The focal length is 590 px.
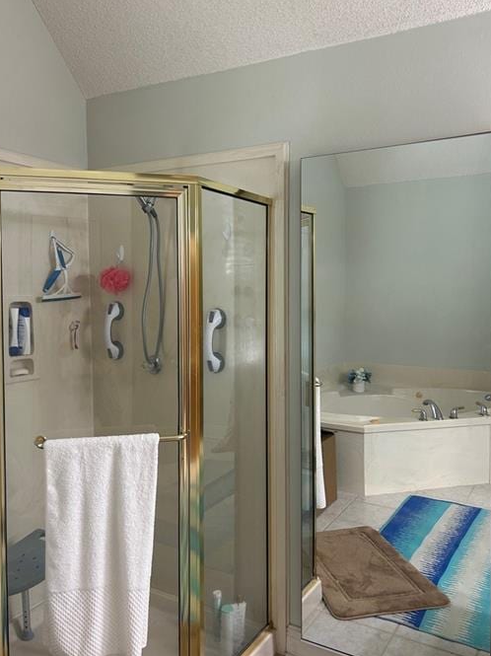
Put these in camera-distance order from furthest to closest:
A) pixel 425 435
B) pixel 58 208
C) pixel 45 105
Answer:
pixel 45 105
pixel 425 435
pixel 58 208

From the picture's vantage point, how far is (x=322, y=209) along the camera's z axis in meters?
2.14

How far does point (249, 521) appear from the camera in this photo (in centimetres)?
226

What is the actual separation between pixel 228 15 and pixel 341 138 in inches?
24.3

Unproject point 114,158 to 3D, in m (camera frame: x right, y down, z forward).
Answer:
(-0.59, -0.76, 2.61)

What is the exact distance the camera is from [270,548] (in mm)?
2347

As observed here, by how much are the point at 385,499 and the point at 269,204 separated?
117 centimetres

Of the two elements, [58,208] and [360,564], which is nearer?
[58,208]

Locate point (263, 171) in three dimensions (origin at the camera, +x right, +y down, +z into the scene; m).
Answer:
(0.07, -0.61, 2.28)

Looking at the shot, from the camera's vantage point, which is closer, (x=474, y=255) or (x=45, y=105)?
(x=474, y=255)

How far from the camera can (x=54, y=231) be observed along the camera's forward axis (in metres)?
1.71

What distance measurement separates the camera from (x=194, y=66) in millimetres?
2332

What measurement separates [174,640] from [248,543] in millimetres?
448

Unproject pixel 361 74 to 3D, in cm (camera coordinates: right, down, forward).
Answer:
(41, -90, 205)

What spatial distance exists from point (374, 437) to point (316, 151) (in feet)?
3.50

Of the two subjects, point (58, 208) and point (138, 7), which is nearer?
point (58, 208)

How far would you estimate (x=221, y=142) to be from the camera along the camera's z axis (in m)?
2.34

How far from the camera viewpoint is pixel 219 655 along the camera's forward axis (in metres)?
2.11

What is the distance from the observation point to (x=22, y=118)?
2.32 meters

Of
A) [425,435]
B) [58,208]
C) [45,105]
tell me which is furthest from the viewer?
[45,105]

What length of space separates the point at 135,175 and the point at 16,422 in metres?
0.81

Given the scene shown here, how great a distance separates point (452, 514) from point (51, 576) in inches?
50.2

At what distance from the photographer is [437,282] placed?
196 centimetres
